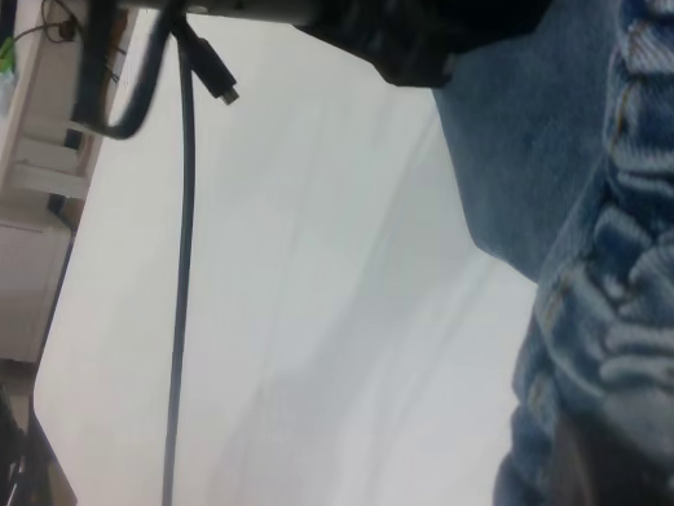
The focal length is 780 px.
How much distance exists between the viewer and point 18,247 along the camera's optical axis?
2.739 m

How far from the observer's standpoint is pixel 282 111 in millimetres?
529

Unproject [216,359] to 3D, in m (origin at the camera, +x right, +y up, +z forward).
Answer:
(-0.084, -0.074, 0.548)

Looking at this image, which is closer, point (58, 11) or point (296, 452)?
point (296, 452)

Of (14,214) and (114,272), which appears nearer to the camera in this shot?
(114,272)

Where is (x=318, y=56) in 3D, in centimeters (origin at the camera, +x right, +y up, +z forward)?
(-1.2, 12.7, 50.8)

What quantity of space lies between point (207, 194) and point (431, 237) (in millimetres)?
241

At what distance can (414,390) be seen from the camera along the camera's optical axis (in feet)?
1.293

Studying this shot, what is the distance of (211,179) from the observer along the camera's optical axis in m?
0.590

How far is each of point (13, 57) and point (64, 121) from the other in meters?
1.432

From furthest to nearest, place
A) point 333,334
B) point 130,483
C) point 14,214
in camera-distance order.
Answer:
1. point 14,214
2. point 130,483
3. point 333,334

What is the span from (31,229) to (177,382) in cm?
235.5

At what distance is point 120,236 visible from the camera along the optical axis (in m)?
0.704

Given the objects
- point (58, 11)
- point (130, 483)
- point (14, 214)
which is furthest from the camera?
point (14, 214)

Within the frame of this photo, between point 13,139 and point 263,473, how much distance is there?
116.5 centimetres

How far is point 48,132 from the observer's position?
2840mm

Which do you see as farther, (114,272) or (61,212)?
(61,212)

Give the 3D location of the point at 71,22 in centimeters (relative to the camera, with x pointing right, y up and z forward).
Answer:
(-47.4, 41.3, 141.5)

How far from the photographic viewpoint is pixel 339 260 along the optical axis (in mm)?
457

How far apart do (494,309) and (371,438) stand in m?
0.103

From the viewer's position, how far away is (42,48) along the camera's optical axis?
55.72 inches

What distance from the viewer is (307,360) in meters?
0.466

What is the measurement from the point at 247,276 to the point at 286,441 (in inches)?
4.66
